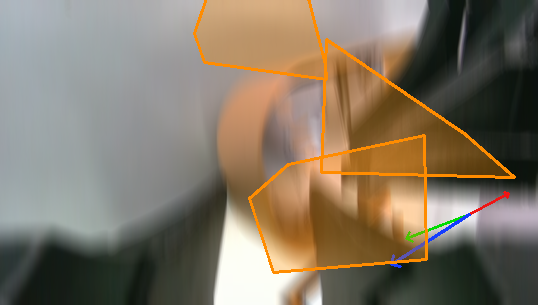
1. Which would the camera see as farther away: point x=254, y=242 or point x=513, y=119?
point x=254, y=242
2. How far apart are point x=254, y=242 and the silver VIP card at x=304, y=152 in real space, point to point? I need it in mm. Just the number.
67
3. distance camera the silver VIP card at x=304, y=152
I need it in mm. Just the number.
154
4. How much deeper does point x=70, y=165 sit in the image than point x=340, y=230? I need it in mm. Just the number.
25
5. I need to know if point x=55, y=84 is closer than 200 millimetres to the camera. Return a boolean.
true
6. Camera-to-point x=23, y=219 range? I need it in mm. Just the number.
99
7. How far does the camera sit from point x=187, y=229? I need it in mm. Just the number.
83
